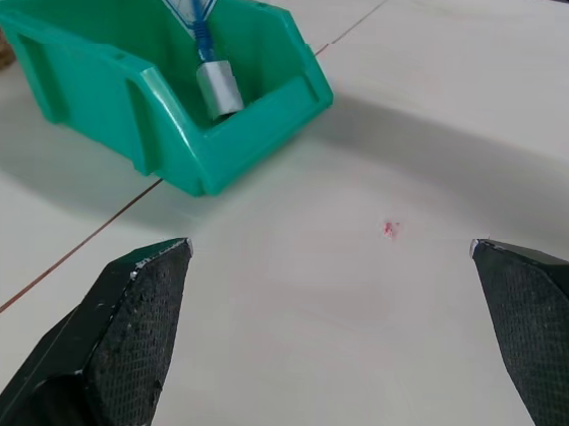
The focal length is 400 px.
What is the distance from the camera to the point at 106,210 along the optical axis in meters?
0.23

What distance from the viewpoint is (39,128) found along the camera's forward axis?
0.28m

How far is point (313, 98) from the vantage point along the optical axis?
0.839 ft

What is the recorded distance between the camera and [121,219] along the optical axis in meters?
0.22

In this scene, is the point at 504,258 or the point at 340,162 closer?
the point at 504,258

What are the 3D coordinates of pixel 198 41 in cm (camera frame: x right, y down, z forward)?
(-5.7, -11.6, 27.3)

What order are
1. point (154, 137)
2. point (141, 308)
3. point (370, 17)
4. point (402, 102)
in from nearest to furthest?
point (141, 308) → point (154, 137) → point (402, 102) → point (370, 17)

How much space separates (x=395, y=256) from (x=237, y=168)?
9.5cm

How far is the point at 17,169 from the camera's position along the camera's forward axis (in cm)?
24.9

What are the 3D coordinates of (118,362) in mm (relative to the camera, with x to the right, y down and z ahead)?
(-26, 24, 64)

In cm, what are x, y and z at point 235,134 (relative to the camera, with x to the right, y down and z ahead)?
(-2.6, -4.2, 21.7)

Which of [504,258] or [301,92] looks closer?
[504,258]

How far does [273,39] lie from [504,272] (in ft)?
0.69

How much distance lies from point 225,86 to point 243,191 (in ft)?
0.25

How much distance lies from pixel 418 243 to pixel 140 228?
0.15 meters

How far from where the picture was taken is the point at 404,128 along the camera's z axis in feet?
0.97

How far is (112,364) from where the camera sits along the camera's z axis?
0.06 m

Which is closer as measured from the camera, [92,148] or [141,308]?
[141,308]

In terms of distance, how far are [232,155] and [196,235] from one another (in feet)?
0.15

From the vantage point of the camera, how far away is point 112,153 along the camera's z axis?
260 millimetres

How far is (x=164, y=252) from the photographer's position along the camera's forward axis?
87 mm

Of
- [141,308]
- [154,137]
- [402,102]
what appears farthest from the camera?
[402,102]

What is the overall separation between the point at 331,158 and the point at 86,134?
16.2 centimetres
